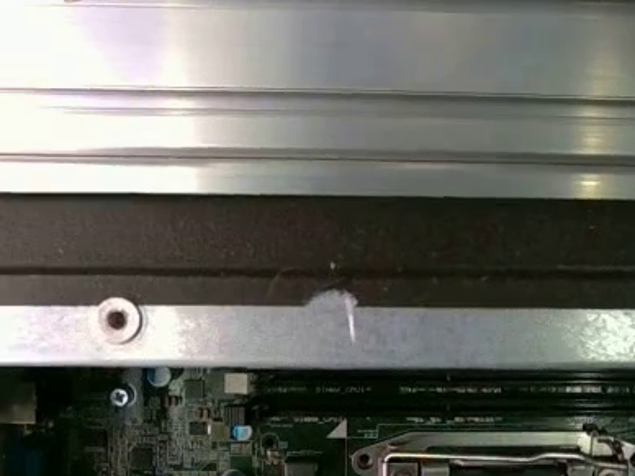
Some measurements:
[request] How far away from the viewer does point [280, 473] sit (centimetres)?
[reply] 21.5
[request] How far away from the viewer does point [110, 53] sit (centimetres)?
[reply] 25.1
[request] How far away from the viewer does point [97, 95] sit (centimetres)?
[reply] 25.3
[request] How far away from the viewer does point [519, 69] sit (centimetres)?
[reply] 24.3
[request] How far away from the viewer does point [625, 121] sit (centimetres)?
[reply] 24.2
[request] How far away from the viewer does point [475, 259] sit (centimetres)?
[reply] 6.8
